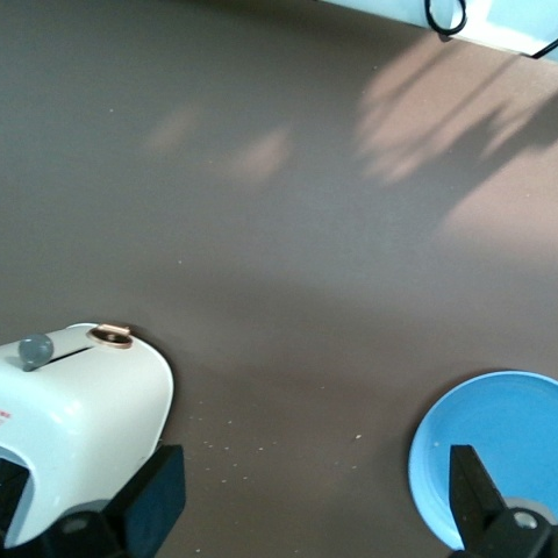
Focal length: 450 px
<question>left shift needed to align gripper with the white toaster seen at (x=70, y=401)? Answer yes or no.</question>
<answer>yes</answer>
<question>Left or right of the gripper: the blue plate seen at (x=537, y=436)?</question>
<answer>The blue plate seen at (x=537, y=436)? right.</answer>
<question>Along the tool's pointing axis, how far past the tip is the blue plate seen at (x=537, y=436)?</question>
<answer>28.2 cm in the pointing direction.</answer>
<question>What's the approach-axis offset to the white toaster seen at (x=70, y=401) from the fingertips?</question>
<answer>Still 15.0 cm.</answer>
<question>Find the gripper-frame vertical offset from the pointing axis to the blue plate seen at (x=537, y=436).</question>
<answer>You'd move 11.8 cm down.</answer>
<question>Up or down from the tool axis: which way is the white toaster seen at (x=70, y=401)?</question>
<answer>You'd move down.</answer>
